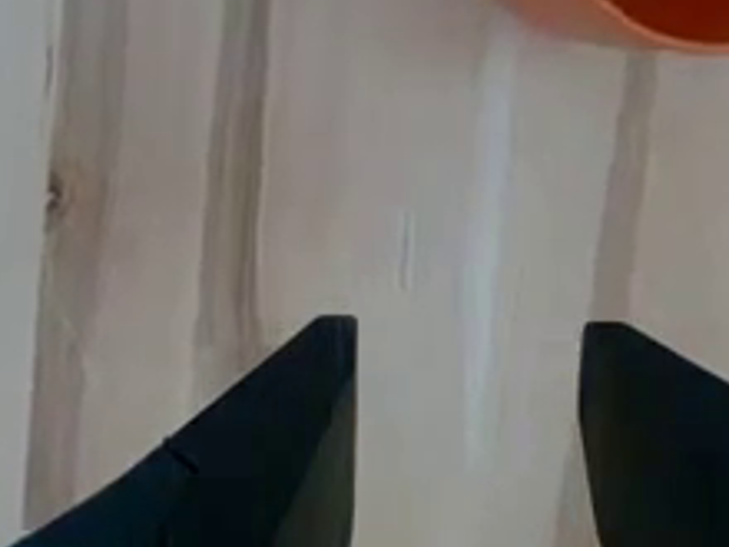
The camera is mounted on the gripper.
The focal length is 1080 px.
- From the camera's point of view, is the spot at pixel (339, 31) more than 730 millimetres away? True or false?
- False.
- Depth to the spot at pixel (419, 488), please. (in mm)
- About 332 millimetres.
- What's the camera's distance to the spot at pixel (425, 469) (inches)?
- About 13.0 inches.
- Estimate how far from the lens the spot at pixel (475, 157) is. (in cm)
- About 31.8 centimetres.
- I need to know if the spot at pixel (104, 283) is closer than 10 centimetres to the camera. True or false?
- False.
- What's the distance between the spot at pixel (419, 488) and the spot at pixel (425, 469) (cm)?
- About 0.6 centimetres.
